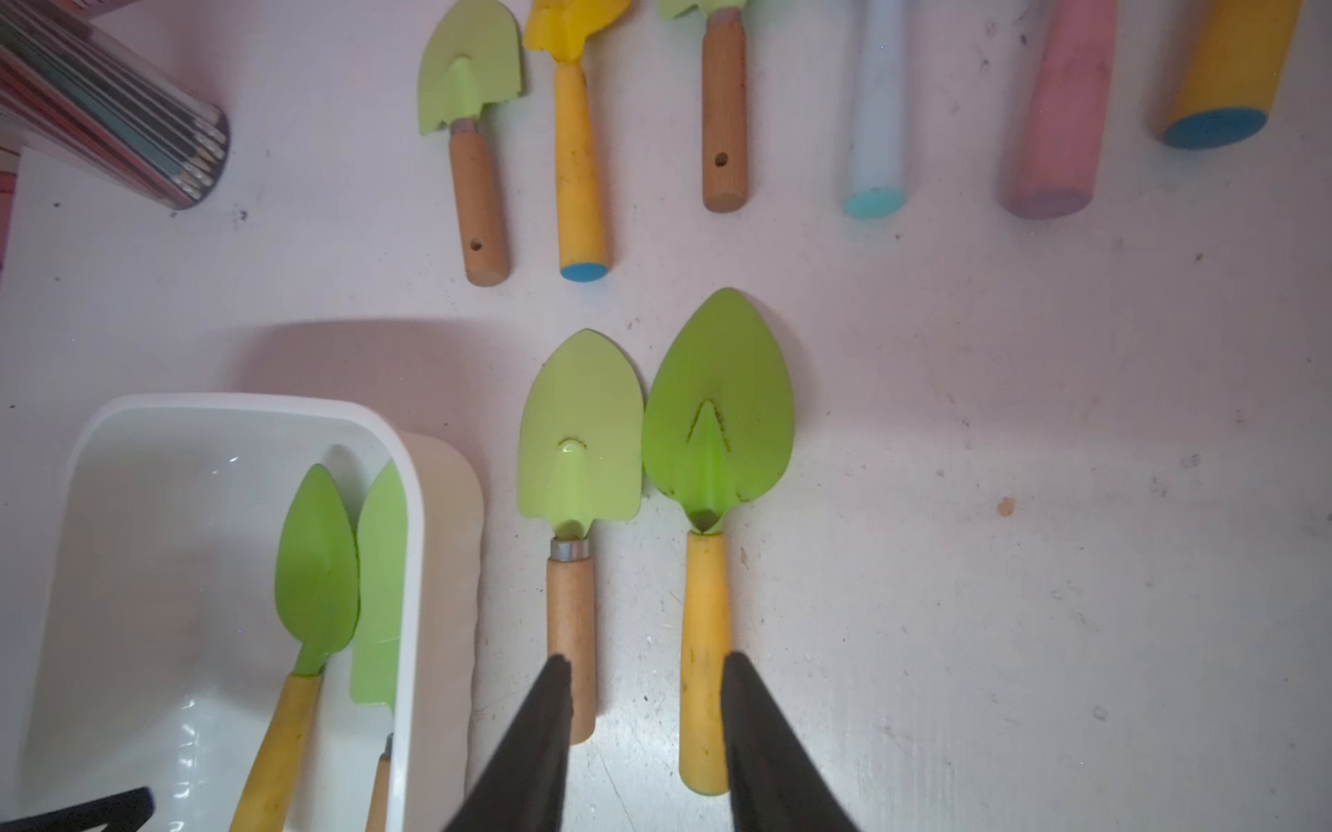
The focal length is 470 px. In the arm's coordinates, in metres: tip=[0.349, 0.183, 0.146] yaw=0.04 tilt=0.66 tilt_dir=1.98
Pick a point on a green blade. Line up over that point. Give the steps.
Green blade: pixel (719, 420)
Where the gripper would land: (715, 582)
Gap right in the image ≈ 0.003 m
Gap up in the image ≈ 0.066 m
Image right, in the arm's axes = (cos(yaw), sin(yaw)) = (cos(0.04), sin(0.04)) = (0.999, 0.040)
Image up, in the arm's axes = (-sin(yaw), cos(yaw)) = (-0.040, 0.999)
Move = gap right · image right + gap up · image up = 0.003 · (0.999, 0.040) + 0.066 · (-0.040, 0.999) = (0.000, 0.066) m
New position = tip + move = (0.349, 0.183) + (0.000, 0.066) = (0.349, 0.249) m
Length of the move = √(0.000² + 0.066²) = 0.066 m
Lined up to begin with (within 0.02 m)? 0.066 ≥ 0.02, so no
